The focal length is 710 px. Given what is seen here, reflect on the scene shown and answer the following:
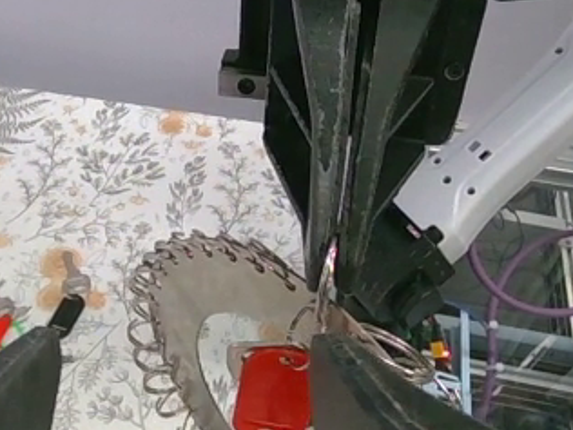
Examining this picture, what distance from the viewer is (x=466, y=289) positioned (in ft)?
2.21

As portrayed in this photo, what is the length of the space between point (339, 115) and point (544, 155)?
0.37 m

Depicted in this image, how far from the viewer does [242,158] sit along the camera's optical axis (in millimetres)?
768

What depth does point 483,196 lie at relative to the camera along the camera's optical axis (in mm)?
502

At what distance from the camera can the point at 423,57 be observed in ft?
0.71

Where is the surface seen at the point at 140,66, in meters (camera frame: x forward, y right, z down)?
(0.841, -0.176, -0.178)

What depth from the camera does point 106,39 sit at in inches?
32.26

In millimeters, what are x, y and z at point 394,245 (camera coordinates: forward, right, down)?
(506, 73, 22)

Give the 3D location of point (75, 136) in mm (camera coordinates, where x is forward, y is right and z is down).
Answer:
(769, -236, -87)

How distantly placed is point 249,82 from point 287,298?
0.274 feet

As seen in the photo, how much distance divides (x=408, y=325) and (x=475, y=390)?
12.9 cm

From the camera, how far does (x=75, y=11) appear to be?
2.618ft

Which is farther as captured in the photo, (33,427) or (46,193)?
(46,193)

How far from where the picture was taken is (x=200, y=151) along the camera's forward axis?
771 millimetres

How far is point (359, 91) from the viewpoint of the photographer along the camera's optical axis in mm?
179

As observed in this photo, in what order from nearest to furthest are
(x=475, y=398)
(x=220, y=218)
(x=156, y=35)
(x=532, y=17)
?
1. (x=475, y=398)
2. (x=220, y=218)
3. (x=532, y=17)
4. (x=156, y=35)

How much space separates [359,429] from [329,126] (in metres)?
0.09

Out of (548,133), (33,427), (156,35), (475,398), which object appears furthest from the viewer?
(156,35)

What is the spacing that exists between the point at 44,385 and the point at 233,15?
70.2cm

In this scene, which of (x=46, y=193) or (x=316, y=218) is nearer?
(x=316, y=218)

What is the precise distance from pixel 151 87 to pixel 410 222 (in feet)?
1.51

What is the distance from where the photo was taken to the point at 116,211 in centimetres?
69.9

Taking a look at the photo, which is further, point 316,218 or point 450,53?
point 450,53
